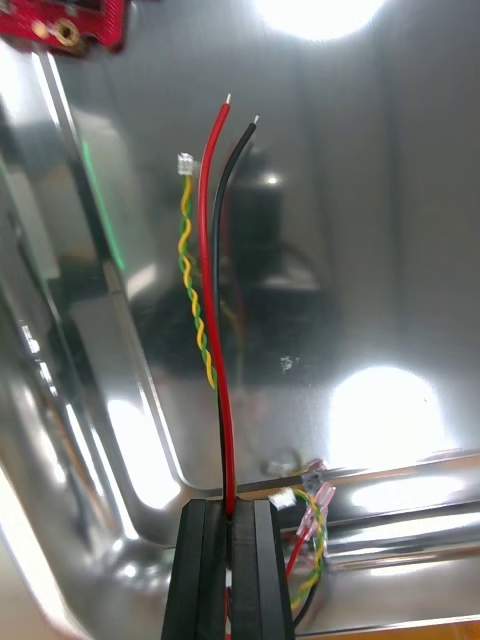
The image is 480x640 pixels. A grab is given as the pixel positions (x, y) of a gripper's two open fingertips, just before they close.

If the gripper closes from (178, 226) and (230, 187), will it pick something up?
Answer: No

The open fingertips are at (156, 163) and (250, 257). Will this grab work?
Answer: No

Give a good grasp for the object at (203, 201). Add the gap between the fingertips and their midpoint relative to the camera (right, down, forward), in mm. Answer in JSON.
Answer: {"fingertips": [[127, 235], [282, 215]], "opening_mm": 50, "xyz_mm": [-9, -30, 125]}

